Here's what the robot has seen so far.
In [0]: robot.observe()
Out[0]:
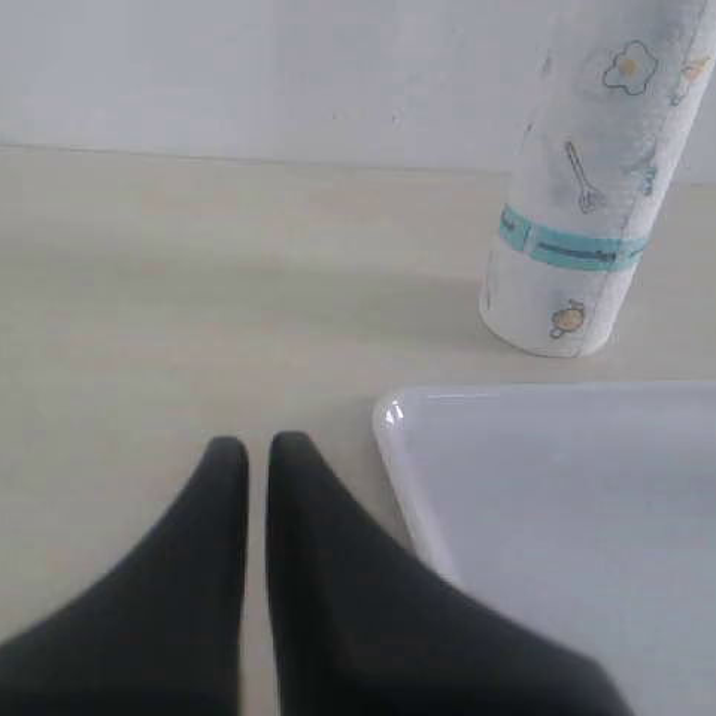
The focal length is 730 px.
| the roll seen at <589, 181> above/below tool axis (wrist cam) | up 0.6 centimeters |
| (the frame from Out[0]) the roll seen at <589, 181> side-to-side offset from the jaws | right 17.3 centimeters |
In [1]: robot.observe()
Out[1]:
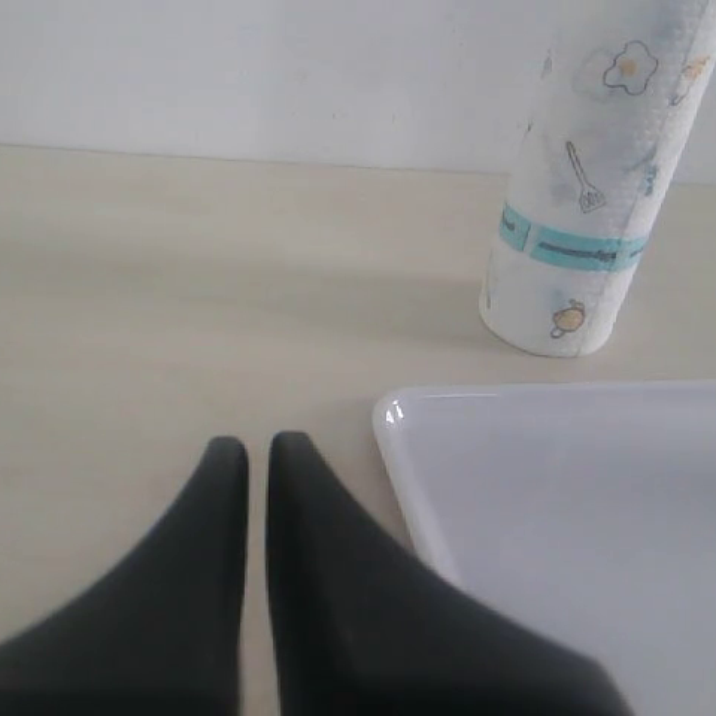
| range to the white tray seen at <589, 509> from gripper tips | 26.5 centimeters |
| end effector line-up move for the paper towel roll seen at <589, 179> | right 17.3 centimeters, up 0.7 centimeters |
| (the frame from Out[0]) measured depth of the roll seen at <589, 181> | 39.0 centimeters |
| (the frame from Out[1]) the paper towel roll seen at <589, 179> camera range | 39.0 centimeters |
